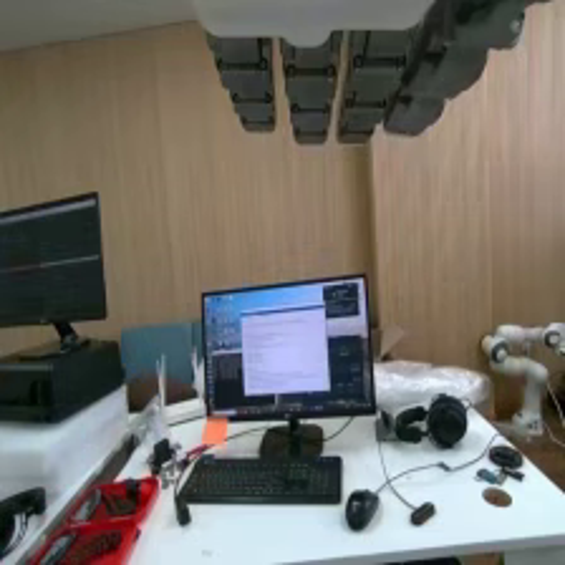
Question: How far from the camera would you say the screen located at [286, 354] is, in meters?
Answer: About 1.088 meters from the camera.

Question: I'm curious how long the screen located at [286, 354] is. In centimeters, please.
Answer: Roughly 53.1 centimeters at its longest.

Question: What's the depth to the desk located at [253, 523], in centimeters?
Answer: That's 82.3 centimeters.

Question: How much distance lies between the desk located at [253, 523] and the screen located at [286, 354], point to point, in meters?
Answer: Estimated: 0.382 meters.

